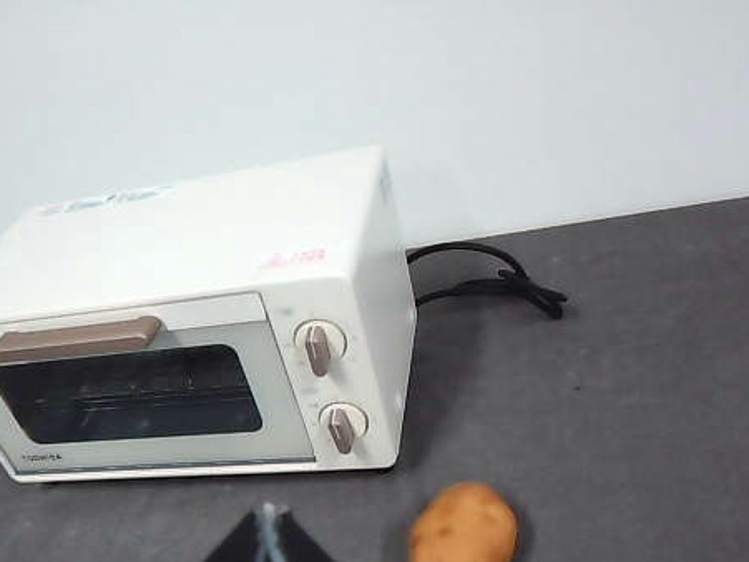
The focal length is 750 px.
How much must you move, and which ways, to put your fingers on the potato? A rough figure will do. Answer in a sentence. Travel 12 cm right, 20 cm down and 29 cm forward.
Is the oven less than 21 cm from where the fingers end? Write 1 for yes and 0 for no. 0
